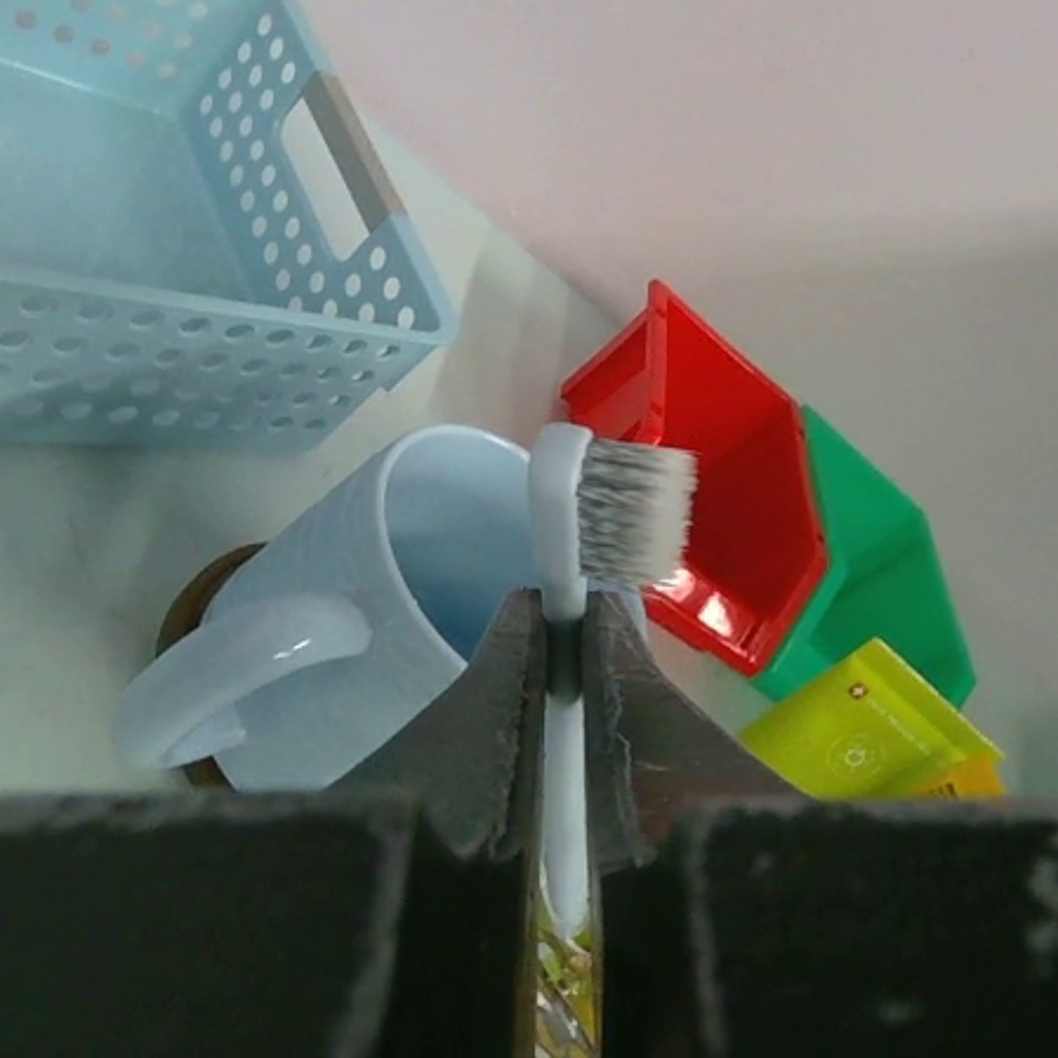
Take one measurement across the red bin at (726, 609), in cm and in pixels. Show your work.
True span ≈ 18.4 cm
Edge pixels: (643, 314), (779, 646)
Span in the image = √((779 - 643)² + (646 - 314)²) = 359 px
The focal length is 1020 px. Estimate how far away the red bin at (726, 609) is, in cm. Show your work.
Depth = focal length × true span / span in the image = 1020 × 18.4 / 359 = 52.3 cm
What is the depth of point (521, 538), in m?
0.314
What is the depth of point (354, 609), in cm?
23.4
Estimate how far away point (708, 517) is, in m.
0.591
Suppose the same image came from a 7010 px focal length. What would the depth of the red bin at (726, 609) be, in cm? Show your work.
Depth = focal length × true span / span in the image = 7010 × 18.4 / 359 = 359.3 cm
